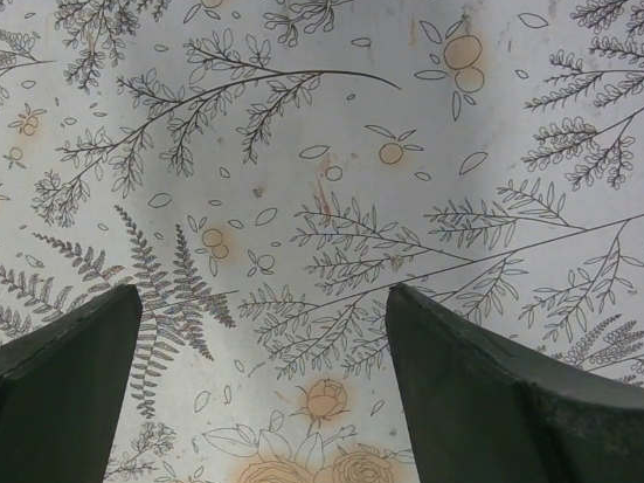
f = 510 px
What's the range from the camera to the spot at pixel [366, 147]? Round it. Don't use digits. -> Nineteen centimetres.
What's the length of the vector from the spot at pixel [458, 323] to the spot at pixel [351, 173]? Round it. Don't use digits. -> Ten centimetres.
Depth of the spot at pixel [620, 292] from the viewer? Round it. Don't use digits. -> Twenty centimetres.
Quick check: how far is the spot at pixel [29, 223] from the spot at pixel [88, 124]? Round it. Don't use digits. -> Five centimetres.
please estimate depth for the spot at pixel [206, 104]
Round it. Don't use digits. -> Nineteen centimetres.
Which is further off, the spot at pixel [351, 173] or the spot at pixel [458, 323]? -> The spot at pixel [351, 173].
